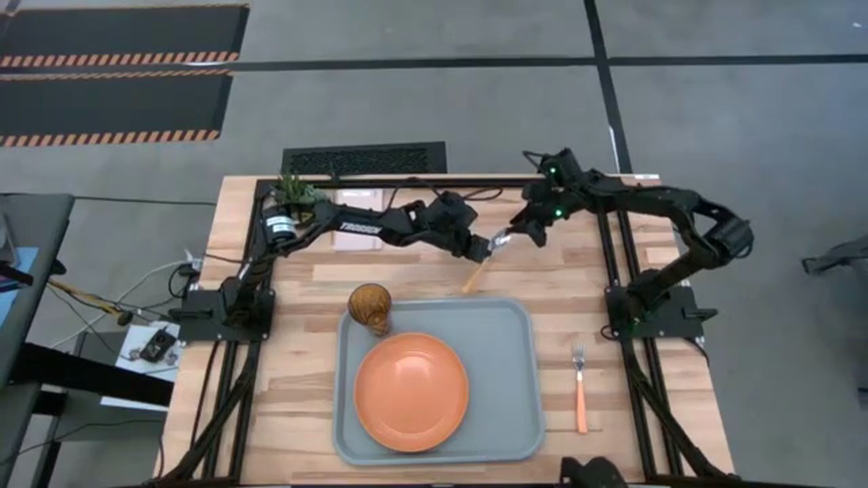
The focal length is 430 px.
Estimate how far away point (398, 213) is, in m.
0.89
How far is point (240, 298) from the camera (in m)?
0.89
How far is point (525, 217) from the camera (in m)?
0.98
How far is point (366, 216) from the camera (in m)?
0.83
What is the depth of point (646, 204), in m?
0.76
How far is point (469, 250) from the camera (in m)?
0.94
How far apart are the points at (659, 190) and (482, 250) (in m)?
0.35
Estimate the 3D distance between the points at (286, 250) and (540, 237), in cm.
52.3
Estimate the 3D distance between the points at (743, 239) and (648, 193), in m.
0.16
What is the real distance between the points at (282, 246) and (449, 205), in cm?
33.5
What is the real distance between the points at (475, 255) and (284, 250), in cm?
38.9
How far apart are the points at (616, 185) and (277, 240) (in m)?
0.64
